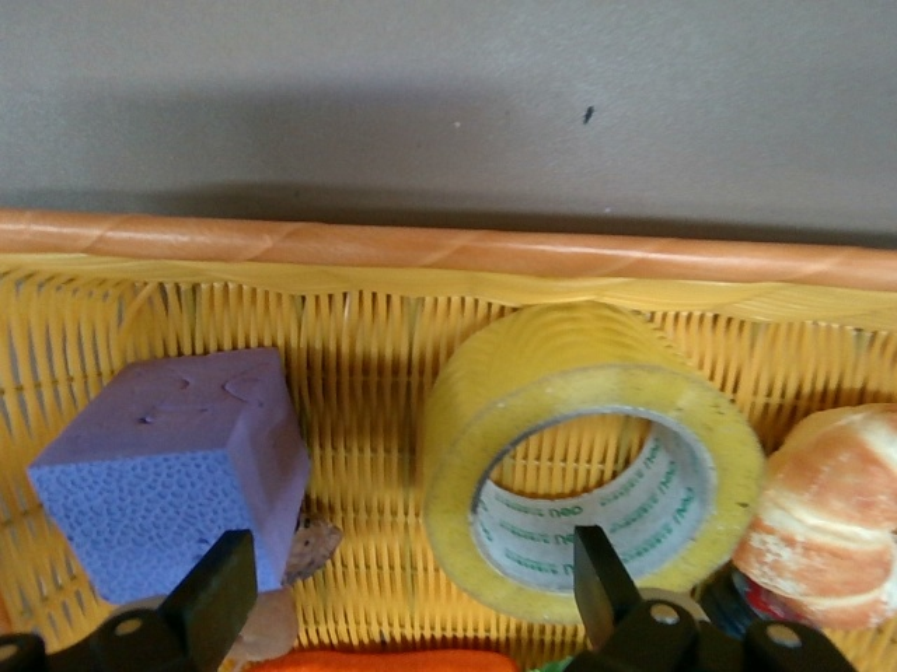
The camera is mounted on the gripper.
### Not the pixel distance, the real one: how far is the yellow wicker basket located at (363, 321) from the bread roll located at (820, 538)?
around 0.182 m

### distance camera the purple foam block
around 0.152 m

